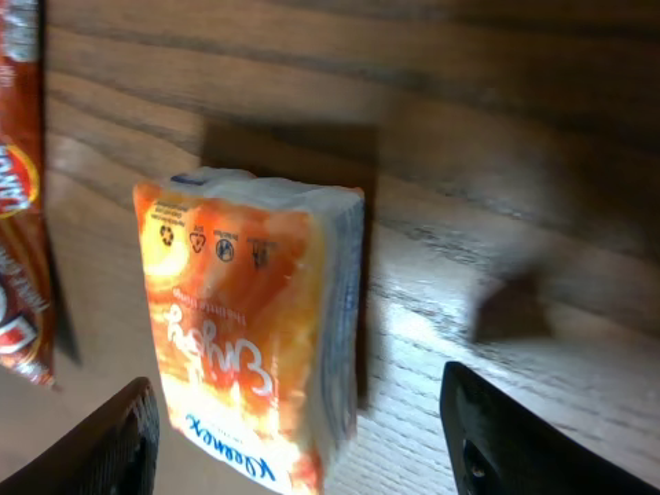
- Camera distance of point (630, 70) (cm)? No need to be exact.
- 8 centimetres
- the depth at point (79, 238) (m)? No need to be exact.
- 0.16 metres
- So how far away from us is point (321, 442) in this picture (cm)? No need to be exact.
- 10 centimetres
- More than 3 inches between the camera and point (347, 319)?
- Yes
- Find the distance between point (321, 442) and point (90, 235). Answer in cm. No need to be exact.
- 11 centimetres
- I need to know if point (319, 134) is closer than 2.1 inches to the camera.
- No
